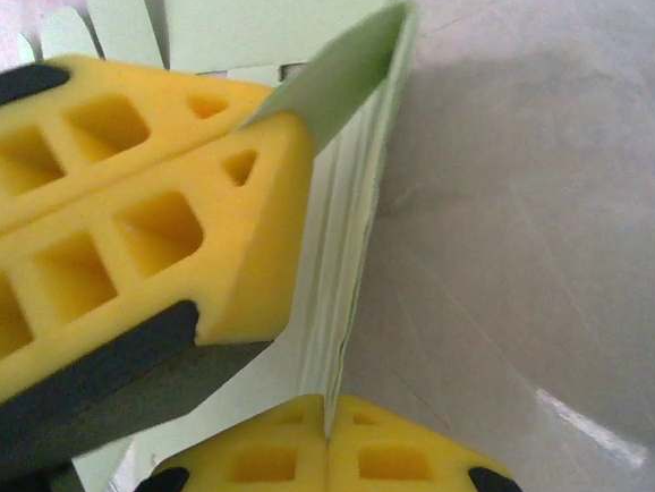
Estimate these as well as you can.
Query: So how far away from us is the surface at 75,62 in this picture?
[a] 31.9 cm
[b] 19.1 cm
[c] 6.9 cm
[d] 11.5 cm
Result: c
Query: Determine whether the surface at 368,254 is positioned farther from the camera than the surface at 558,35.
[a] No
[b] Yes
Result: b
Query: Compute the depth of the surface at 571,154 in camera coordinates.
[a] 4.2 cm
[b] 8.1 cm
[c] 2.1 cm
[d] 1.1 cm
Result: b
